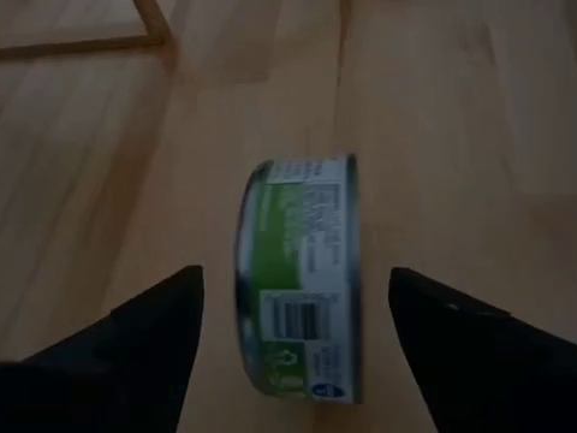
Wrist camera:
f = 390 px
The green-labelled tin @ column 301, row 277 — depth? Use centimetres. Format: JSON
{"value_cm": 10}
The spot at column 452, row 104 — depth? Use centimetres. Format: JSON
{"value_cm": 23}
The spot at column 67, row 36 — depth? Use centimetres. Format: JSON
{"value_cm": 32}
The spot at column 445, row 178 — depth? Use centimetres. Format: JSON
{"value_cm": 20}
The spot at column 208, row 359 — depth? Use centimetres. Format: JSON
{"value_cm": 17}
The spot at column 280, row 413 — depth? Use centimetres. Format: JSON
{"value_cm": 16}
